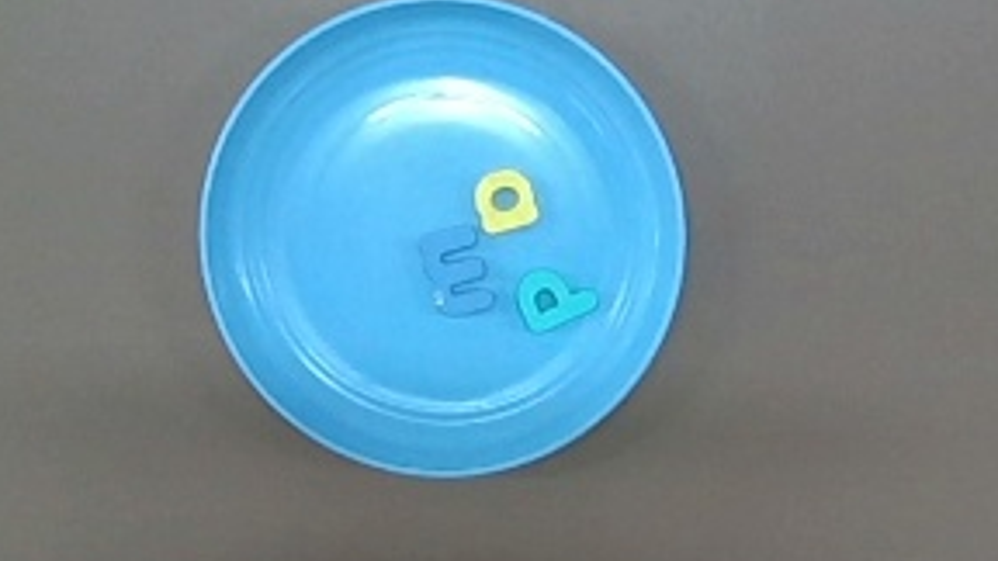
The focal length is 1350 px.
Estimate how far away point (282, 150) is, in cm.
55.3
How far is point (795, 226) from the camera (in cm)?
57.5
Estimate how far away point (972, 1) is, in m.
0.56
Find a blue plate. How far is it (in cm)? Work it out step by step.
Location: (441, 216)
Edges: (202, 237), (684, 237)
Size in the image = 684 - 202 = 482 px
Real size ≈ 19.7 cm
Distance from the camera = focal length · real size / size in the image = 1350 · 19.7 / 482 = 55.2 cm
